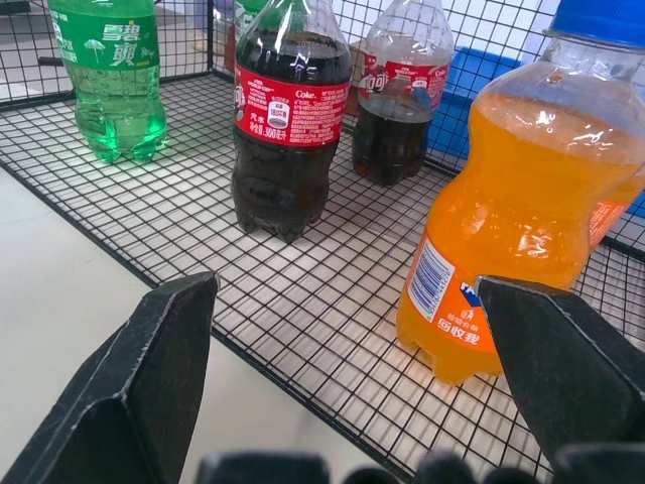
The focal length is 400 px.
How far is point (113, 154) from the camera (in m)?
0.295
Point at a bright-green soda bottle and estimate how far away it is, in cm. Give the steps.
Location: (106, 37)
Edge pixels: (73, 83), (158, 73)
Span in pixels = √((158 − 73)² + (83 − 73)²) = 86 px
Real span ≈ 5.5 cm
Depth = focal length × real span / span in pixels = 400 × 5.5 / 86 = 25.6 cm
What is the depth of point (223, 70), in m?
0.482
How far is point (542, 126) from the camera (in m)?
0.128
